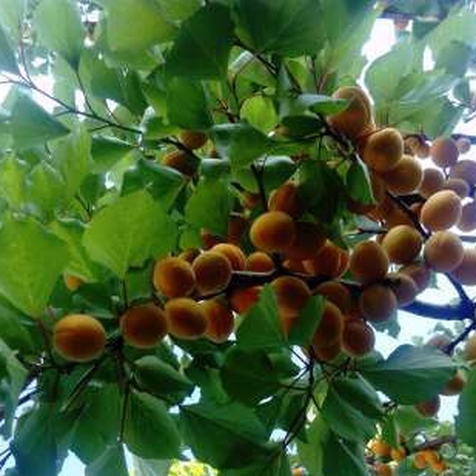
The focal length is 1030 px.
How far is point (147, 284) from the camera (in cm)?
72.9
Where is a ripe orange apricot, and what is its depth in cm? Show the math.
Pixel: (79, 338)
Edges: (53, 331), (105, 344)
Size in the image = √((105 - 53)² + (344 - 331)²) = 54 px
Real size ≈ 3.5 cm
Distance = focal length × real size / size in the image = 1030 × 3.5 / 54 = 66.8 cm
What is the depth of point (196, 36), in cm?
70.7
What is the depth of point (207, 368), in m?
0.822
